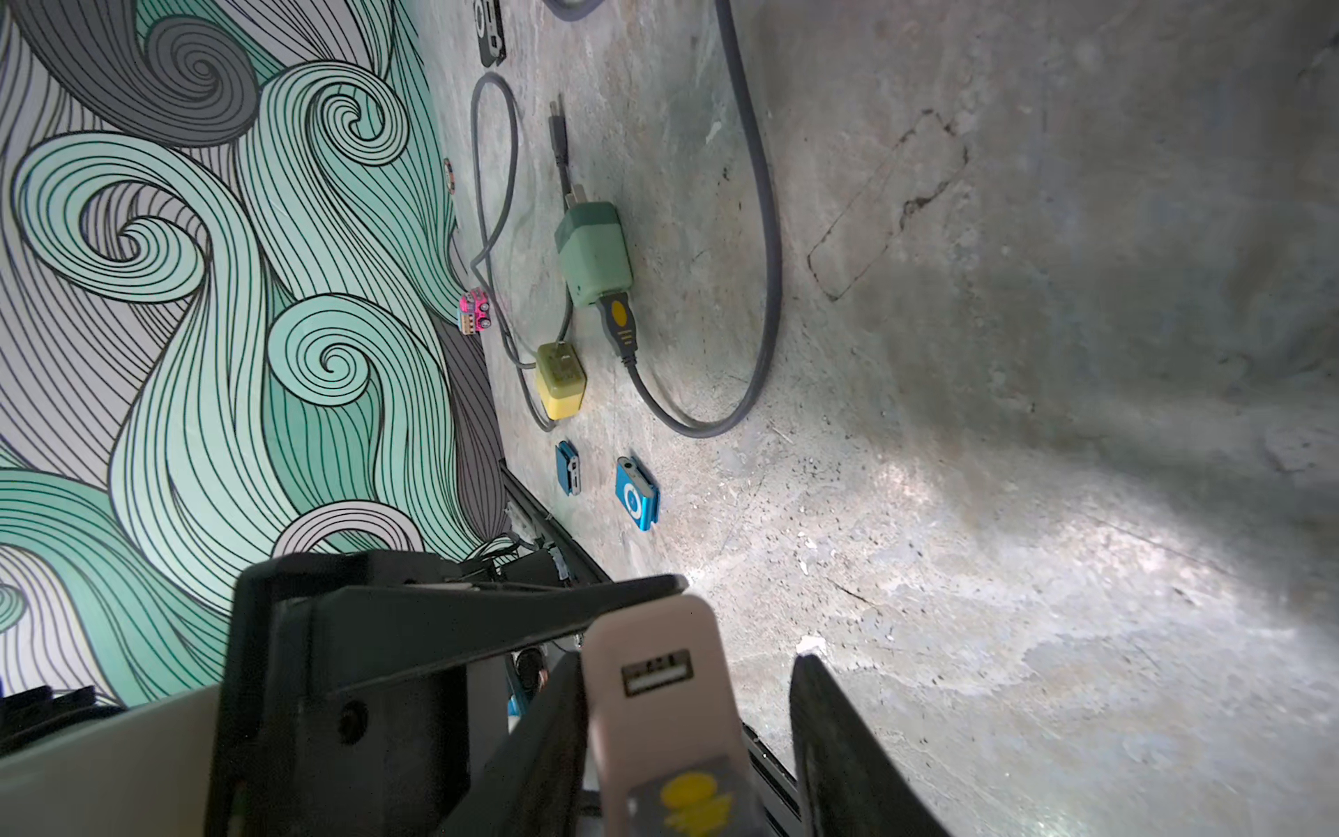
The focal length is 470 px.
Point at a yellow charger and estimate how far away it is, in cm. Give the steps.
Pixel: (560, 381)
Edge pixels: (546, 344), (573, 415)
Apparent size = √((573 − 546)² + (415 − 344)²) = 76 px
True size ≈ 5.7 cm
Distance from the camera = focal length × true size / apparent size = 470 × 5.7 / 76 = 35.2 cm
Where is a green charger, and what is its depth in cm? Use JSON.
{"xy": [595, 254], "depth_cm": 25.5}
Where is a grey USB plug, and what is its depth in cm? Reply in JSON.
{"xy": [687, 798], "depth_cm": 7.7}
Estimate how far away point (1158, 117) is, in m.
0.089
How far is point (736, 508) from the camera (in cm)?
23.2
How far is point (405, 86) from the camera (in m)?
0.632
